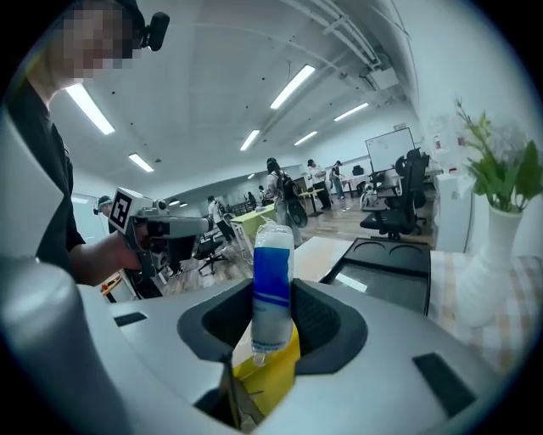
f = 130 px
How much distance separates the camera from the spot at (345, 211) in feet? 10.4ft
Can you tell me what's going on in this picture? A gripper's dark jaws hold an upright blue and white item in a large, bright workspace, with a person holding a device on the left and other people and office chairs in the background.
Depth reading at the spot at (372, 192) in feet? 12.8ft
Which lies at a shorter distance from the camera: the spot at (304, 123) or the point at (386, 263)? The point at (386, 263)
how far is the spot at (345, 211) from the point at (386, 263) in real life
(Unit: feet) 11.2ft
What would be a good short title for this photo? Gripper at work in a busy lab
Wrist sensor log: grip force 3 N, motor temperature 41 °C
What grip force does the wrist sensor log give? 3 N
